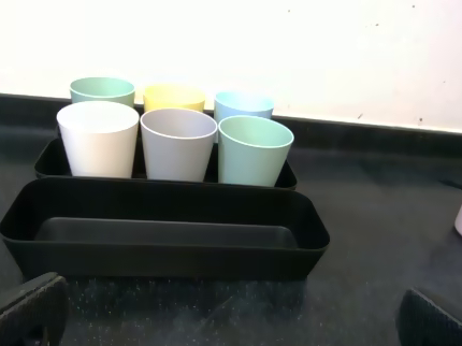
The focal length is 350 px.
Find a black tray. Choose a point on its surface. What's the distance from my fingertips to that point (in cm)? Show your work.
Where the fingertips would meet: pixel (215, 323), depth: about 9.6 cm
Black tray: pixel (99, 227), depth: about 32.8 cm
Forward = object depth - fingertip depth = 32.8 - 9.6 = 23.2 cm
Right of the fingertips: about -10.9 cm
Down from the fingertips: about -0.5 cm
Total distance = sqrt(forward^2 + right^2 + down^2) = sqrt(23.2^2 + (-10.9)^2 + (-0.5)^2) = 25.6 cm
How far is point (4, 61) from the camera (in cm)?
43.0
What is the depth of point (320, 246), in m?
0.291
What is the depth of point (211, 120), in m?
0.355
